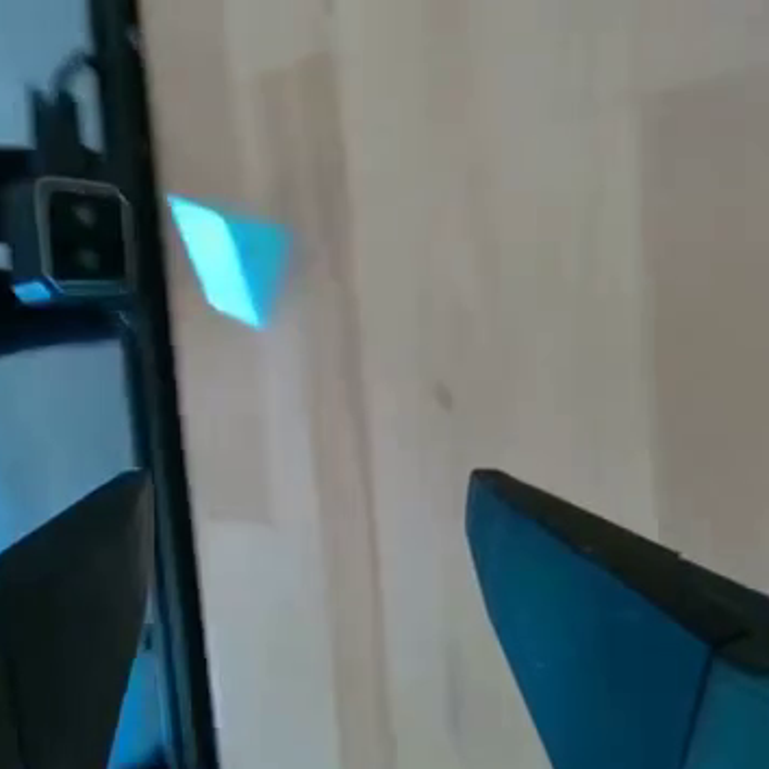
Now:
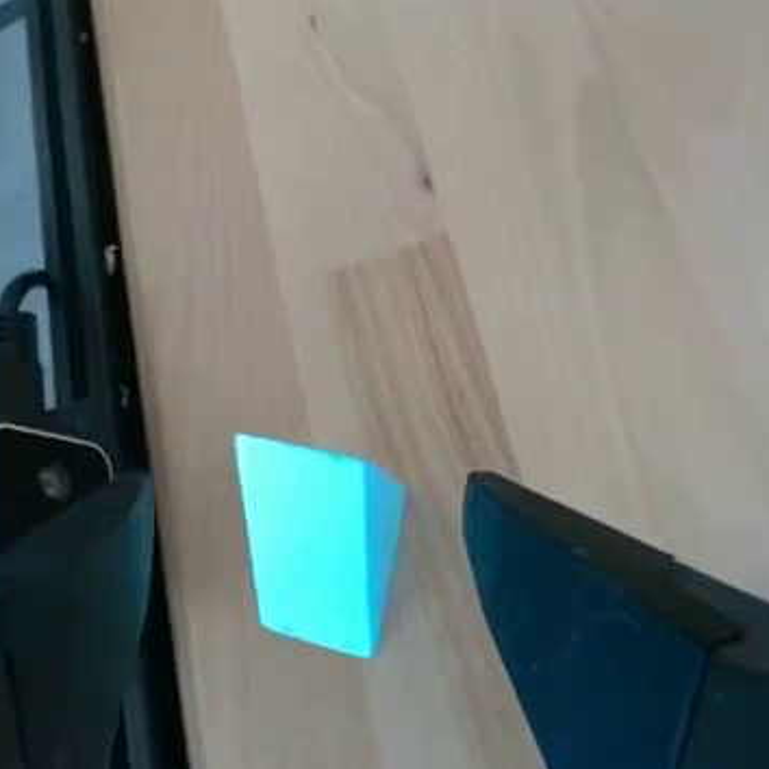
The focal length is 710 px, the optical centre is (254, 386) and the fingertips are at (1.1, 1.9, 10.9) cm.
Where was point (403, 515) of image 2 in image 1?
[288, 256]
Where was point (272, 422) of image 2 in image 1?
[219, 184]
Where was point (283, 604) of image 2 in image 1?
[216, 295]
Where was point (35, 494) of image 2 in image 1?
[75, 227]
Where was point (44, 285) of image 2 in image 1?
[86, 65]
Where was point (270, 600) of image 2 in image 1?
[209, 292]
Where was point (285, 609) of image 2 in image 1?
[217, 297]
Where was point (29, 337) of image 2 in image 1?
[74, 116]
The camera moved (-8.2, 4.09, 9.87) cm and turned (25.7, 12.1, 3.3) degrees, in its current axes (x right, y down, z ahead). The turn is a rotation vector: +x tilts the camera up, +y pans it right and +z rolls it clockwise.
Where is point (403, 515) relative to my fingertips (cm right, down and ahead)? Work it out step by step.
Same point in image 1: (288, 256)
Lens distortion: small
Corrected for the turn = (288, 256) rotated by (-25.7, -12.1, -3.3) degrees = (135, 585)
Shift in x = 135 − 403 = -268 px
Pixels from centre = 135 − 254 = -119 px
Depth = (focal length × move right − pixels from centre × move ahead) ÷ shift = (710 × (-8.2) − (-119) × 9.87) ÷ (-268) = (-5822 − (-1174.53)) ÷ (-268) = -4647.47 ÷ (-268) = 17.3 cm
Right of the camera = (x − centre x) × depth ÷ focal length = (403 − 254) × 17.3 ÷ 710 = 3.6 cm
Down from the camera = (y − centre y) × depth ÷ focal length = (515 − 386) × 17.3 ÷ 710 = 3.1 cm
Offset = (right, down, depth) − fingertips = (3.6, 3.1, 17.3) − (1.1, 1.9, 10.9) = (2.5, 1.2, 6.4) cm
Between the fingers? no
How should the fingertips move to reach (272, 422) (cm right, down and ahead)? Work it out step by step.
Same point in image 1: (219, 184)
Lens distortion: small
Corrected for the turn = (219, 184) rotated by (-25.7, -12.1, -3.3) degrees = (63, 516)
Shift in x = 63 − 272 = -209 px
Pixels from centre = 63 − 254 = -191 px
Depth = (focal length × move right − pixels from centre × move ahead) ÷ shift = (710 × (-8.2) − (-191) × 9.87) ÷ (-209) = (-5822 − (-1885.17)) ÷ (-209) = -3936.83 ÷ (-209) = 18.8 cm
Right of the camera = (x − centre x) × depth ÷ focal length = (272 − 254) × 18.8 ÷ 710 = 0.5 cm
Down from the camera = (y − centre y) × depth ÷ focal length = (422 − 386) × 18.8 ÷ 710 = 1.0 cm
Offset = (right, down, depth) − fingertips = (0.5, 1.0, 18.8) − (1.1, 1.9, 10.9) = (-0.6, -0.9, 7.9) cm
Between the fingers? no
